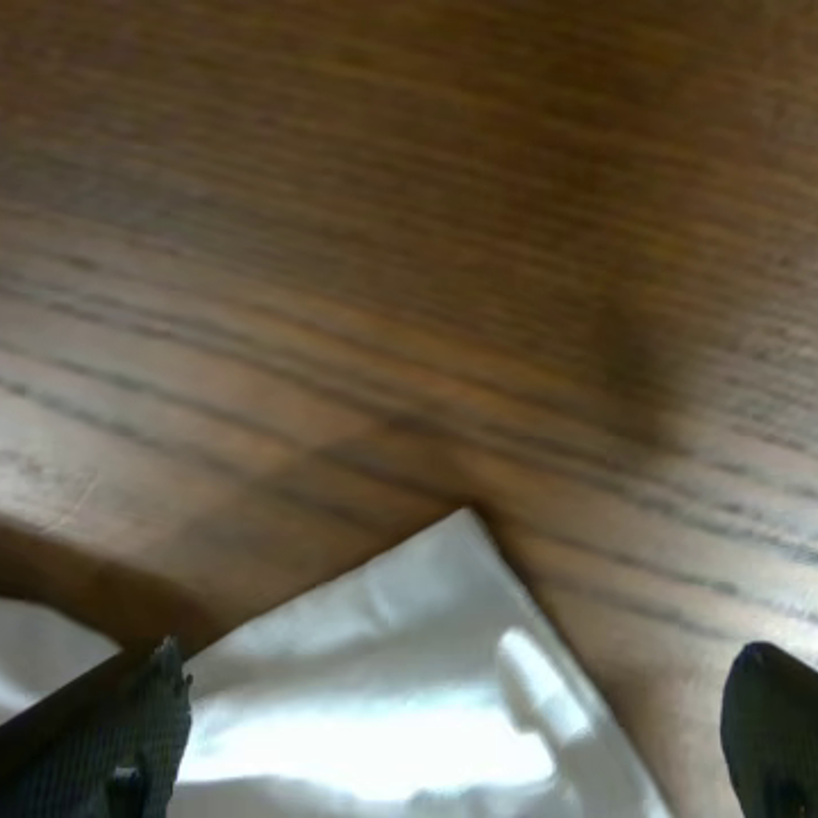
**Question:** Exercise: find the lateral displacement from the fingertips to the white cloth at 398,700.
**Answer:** Left by 1.0 centimeters

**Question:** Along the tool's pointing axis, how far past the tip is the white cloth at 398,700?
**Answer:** 3.0 centimeters

